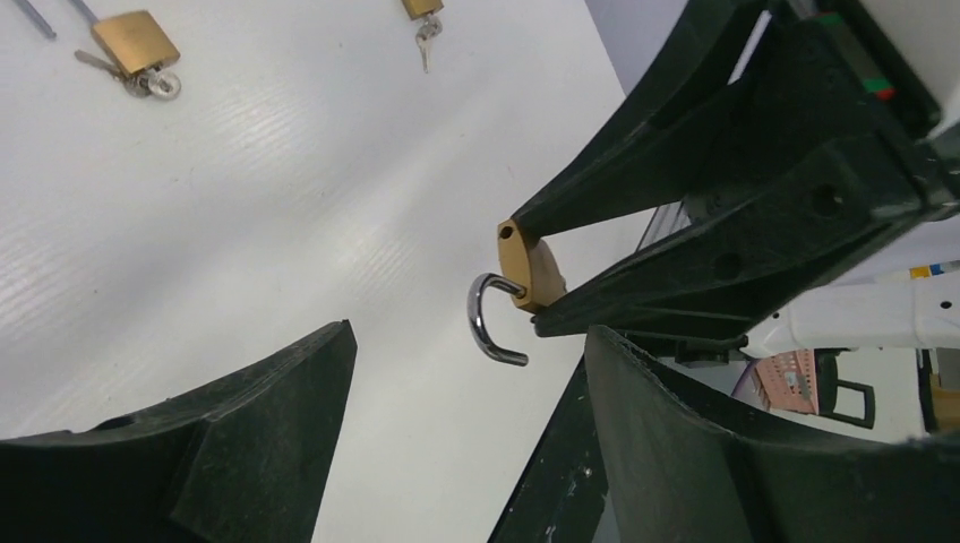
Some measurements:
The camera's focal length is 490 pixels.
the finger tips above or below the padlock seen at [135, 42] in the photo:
below
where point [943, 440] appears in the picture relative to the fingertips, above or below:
below
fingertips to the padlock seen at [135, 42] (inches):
10
